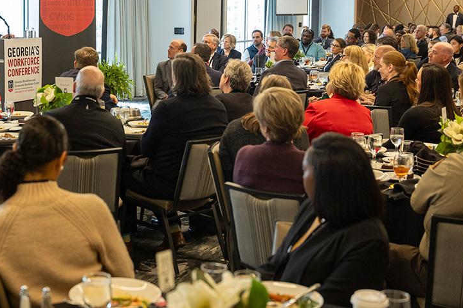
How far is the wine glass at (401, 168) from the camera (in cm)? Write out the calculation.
Opposite edges: (401, 152), (400, 181)
Physical size ≈ 14.1 cm
Size in pixels = √((401 - 400)² + (181 - 152)²) = 29 px
Focal length ≈ 680 px
Depth = focal length × physical size / size in pixels = 680 × 14.1 / 29 = 330.6 cm
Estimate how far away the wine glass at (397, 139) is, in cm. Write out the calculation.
Opposite edges: (397, 126), (397, 152)
Physical size ≈ 14.4 cm
Size in pixels = 152 - 126 = 26 px
Depth = focal length × physical size / size in pixels = 680 × 14.4 / 26 = 376.6 cm
